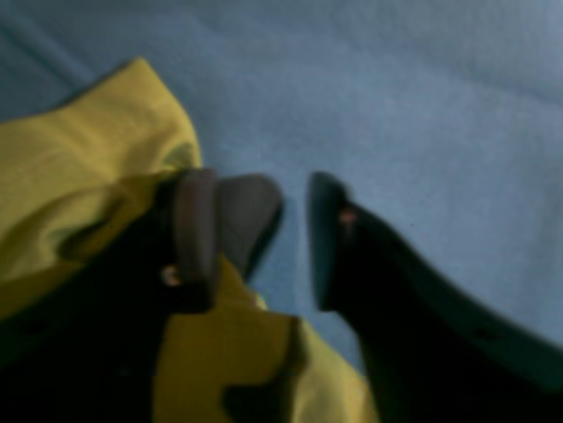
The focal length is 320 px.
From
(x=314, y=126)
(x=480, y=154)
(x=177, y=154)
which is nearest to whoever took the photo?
(x=177, y=154)

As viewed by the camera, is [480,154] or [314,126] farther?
[480,154]

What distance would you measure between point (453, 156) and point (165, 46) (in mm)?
121

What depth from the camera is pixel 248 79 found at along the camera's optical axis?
111 millimetres

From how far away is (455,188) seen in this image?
143 millimetres

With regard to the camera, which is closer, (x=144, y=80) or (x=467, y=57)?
(x=144, y=80)

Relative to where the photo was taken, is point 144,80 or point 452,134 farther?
point 452,134

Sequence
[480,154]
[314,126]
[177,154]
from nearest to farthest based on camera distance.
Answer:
1. [177,154]
2. [314,126]
3. [480,154]

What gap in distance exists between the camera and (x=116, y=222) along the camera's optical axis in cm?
9.3

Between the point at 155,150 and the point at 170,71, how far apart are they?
30 mm

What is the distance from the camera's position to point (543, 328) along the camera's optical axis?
0.169 metres

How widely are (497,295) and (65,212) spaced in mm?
181

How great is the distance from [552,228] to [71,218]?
20.5 centimetres

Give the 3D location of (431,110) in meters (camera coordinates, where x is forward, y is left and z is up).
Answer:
(0.135, -0.061, 0.041)

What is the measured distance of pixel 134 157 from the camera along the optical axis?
92 millimetres

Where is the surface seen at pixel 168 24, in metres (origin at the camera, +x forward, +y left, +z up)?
(0.102, 0.037, 0.060)

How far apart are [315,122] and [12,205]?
0.099 meters

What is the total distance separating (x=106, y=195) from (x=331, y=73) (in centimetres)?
8.9

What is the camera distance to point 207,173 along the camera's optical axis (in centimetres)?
9.4

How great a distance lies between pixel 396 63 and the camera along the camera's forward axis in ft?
0.421

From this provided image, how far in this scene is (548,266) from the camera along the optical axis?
0.165m

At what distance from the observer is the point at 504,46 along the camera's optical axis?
5.64 inches

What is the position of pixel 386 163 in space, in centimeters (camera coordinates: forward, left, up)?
(13.2, -4.2, 1.9)
